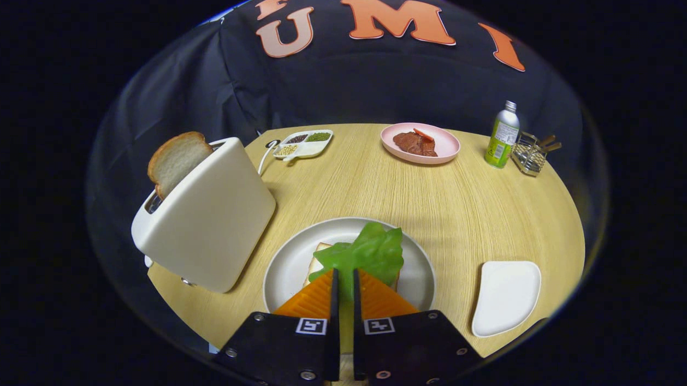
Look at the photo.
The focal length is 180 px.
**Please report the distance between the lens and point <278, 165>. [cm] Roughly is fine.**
43 cm

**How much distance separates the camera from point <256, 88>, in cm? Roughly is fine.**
69 cm

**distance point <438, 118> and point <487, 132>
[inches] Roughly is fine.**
9 in

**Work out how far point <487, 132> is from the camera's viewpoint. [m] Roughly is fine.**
0.48 m

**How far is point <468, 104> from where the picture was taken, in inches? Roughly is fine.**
17 in

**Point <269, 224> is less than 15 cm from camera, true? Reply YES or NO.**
NO

